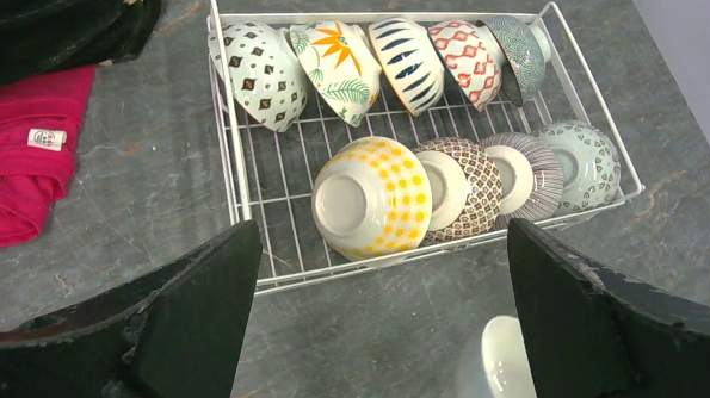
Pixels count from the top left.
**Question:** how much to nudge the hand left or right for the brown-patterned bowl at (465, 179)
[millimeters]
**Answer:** Roughly 72 mm to the right.

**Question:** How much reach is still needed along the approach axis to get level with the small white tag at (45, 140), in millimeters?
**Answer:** Estimated 212 mm.

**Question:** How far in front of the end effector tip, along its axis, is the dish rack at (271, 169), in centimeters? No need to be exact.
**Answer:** Something like 25 cm.

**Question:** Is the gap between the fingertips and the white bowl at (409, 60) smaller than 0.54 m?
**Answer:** yes

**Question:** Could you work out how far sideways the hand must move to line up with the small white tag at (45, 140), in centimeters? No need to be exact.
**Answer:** 31 cm to the left, roughly.

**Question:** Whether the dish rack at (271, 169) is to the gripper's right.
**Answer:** no

